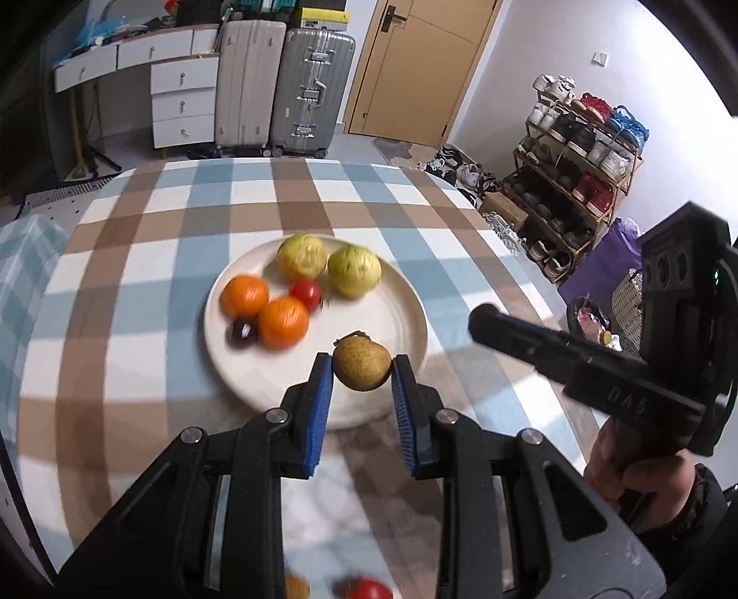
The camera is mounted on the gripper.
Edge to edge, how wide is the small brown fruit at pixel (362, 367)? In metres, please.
0.028 m

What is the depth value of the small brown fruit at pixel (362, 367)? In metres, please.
0.115 m

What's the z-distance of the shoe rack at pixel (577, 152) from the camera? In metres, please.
0.981 m

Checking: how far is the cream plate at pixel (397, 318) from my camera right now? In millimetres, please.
283 mm

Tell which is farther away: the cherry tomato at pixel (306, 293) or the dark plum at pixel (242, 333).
the cherry tomato

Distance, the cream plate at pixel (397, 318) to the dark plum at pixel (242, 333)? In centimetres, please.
14.9 cm

